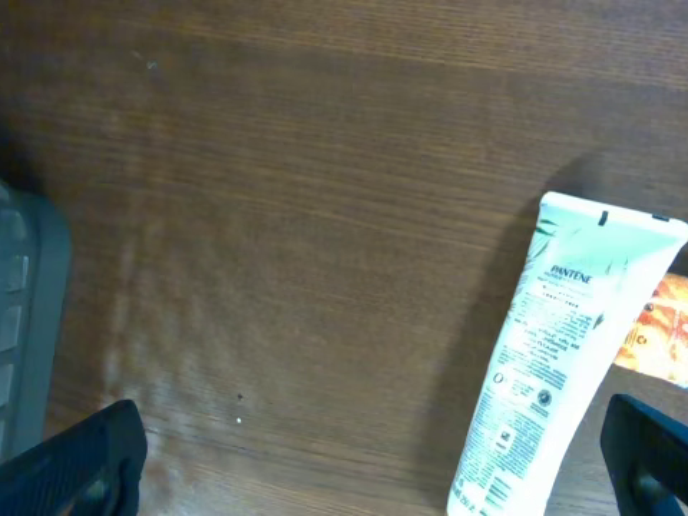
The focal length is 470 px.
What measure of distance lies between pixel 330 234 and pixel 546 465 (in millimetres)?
175

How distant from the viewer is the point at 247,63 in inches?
11.99

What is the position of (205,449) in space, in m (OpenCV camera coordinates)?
(-0.093, 0.130, 0.321)

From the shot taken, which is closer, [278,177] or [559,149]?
[559,149]

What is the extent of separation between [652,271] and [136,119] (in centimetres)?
32.4

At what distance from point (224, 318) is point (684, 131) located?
0.30m

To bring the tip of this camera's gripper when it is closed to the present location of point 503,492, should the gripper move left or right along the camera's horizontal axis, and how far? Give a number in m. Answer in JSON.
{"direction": "right", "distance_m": 0.075}

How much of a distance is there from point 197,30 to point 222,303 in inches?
7.09

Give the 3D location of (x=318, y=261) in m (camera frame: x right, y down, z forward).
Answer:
(-0.015, 0.002, 0.298)

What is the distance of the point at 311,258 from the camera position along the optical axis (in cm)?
29.9

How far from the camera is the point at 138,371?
1.086 feet

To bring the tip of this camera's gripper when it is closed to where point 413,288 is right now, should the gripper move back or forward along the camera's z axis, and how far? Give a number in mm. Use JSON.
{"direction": "forward", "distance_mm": 189}

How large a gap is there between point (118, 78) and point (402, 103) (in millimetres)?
196

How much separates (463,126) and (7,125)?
322 mm

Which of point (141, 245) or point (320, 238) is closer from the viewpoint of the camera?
point (320, 238)

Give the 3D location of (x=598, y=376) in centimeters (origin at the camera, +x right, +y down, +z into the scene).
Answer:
(12.2, 5.7, 21.5)

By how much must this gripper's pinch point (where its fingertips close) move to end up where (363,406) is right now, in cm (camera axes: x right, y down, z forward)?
(0.7, 6.0, 19.9)

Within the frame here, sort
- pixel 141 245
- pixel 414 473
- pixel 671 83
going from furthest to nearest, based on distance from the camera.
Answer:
pixel 141 245 → pixel 414 473 → pixel 671 83

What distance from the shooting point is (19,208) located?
293 mm

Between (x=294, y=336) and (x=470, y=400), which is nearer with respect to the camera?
(x=470, y=400)

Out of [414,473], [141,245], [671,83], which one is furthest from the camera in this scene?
[141,245]

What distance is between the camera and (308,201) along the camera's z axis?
298 mm

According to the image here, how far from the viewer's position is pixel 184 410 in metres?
0.32

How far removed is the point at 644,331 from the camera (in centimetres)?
22.8

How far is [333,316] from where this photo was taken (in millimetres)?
297

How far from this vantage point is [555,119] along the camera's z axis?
26.1 cm

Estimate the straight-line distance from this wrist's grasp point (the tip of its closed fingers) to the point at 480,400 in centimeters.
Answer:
17.6
